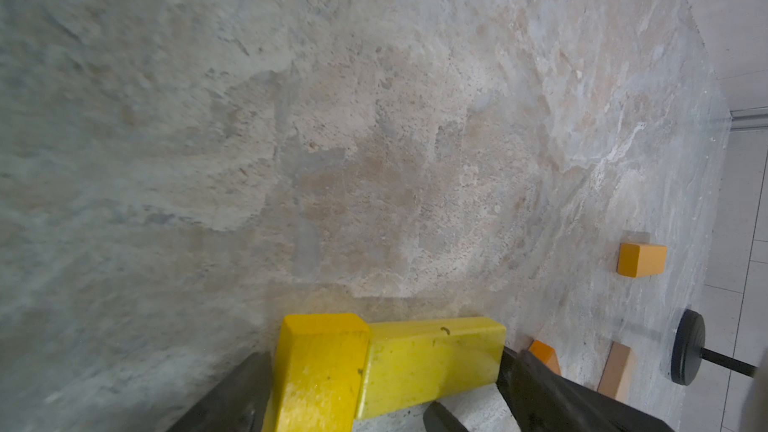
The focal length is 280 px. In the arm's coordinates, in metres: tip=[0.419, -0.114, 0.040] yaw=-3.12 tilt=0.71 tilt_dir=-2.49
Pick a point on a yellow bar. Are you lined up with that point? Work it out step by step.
Yellow bar: at (322, 344)
Going straight down, the gripper lands at: (375, 346)
Gap right in the image ≈ -0.020 m
Gap up in the image ≈ 0.007 m
Image right, in the arm's axes = (cos(yaw), sin(yaw)) = (cos(-3.12), sin(-3.12)) = (-1.000, -0.022)
Image up, in the arm's axes = (-sin(yaw), cos(yaw)) = (0.022, -1.000)
Move = gap right × image right + gap up × image up = -0.020 × (-1.000, -0.022) + 0.007 × (0.022, -1.000) = (0.020, -0.007) m
Target = tip + move = (0.419, -0.114) + (0.020, -0.007) = (0.439, -0.121) m
Distance to move = √(0.020² + (-0.007)²) = 0.021 m
Lined up (within 0.02 m)? 0.021 ≥ 0.02, so no
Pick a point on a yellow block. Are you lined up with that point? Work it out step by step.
Yellow block: at (429, 360)
Going straight down, the gripper lands at: (375, 346)
Gap right in the image ≈ 0.027 m
Gap up in the image ≈ -0.015 m
Image right, in the arm's axes = (cos(yaw), sin(yaw)) = (cos(-3.12), sin(-3.12)) = (-1.000, -0.022)
Image up, in the arm's axes = (-sin(yaw), cos(yaw)) = (0.022, -1.000)
Move = gap right × image right + gap up × image up = 0.027 × (-1.000, -0.022) + (-0.015) × (0.022, -1.000) = (-0.027, 0.014) m
Target = tip + move = (0.419, -0.114) + (-0.027, 0.014) = (0.392, -0.100) m
Distance to move = √((-0.027)² + 0.014²) = 0.030 m
Lined up (within 0.02 m)? 0.030 ≥ 0.02, so no
